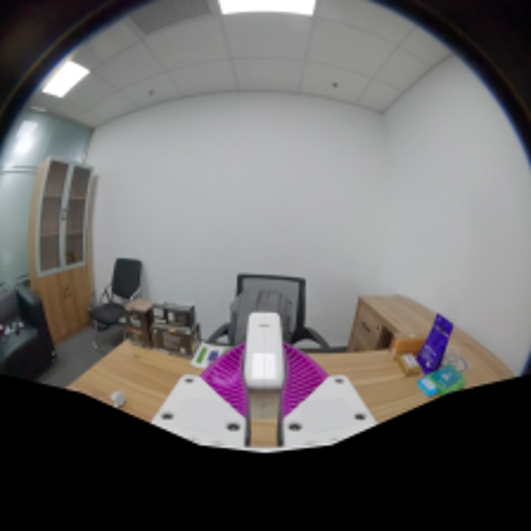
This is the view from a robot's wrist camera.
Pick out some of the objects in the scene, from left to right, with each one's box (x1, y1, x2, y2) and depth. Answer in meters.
black office chair: [90, 258, 142, 351], 1.637 m
small white object: [111, 391, 126, 408], 0.291 m
cardboard box: [126, 299, 152, 346], 0.551 m
cardboard box: [152, 322, 201, 358], 0.560 m
cardboard box: [152, 301, 197, 330], 0.555 m
black office chair: [206, 273, 330, 351], 1.222 m
gray backpack: [228, 289, 292, 346], 1.099 m
wooden cabinet: [348, 299, 396, 351], 1.112 m
orange box: [389, 334, 427, 358], 0.577 m

